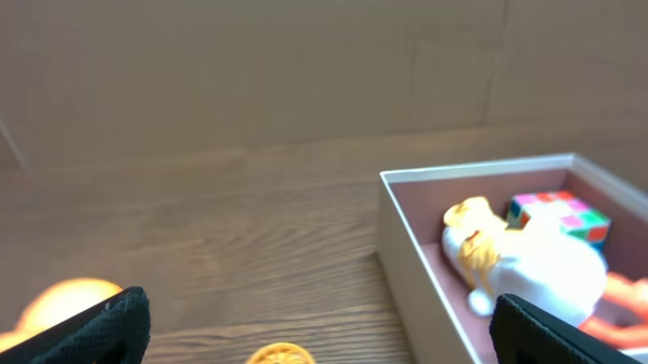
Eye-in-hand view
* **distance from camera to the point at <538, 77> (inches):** 24.0
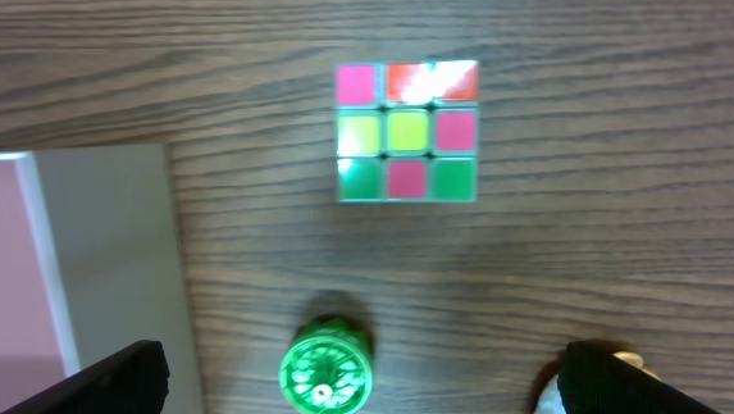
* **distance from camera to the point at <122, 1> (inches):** 8.5
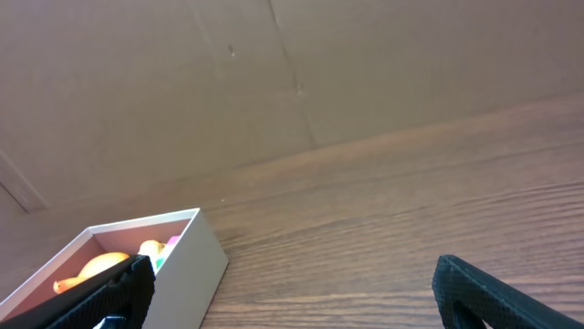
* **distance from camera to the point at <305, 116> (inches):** 24.0
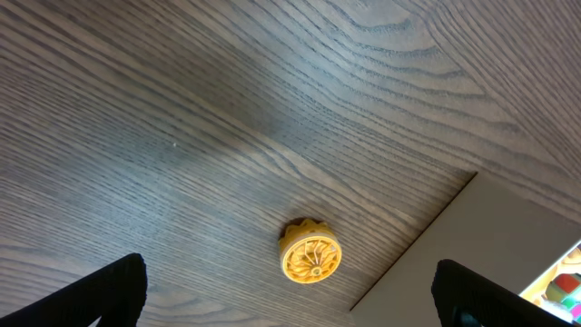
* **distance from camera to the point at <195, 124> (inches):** 8.0
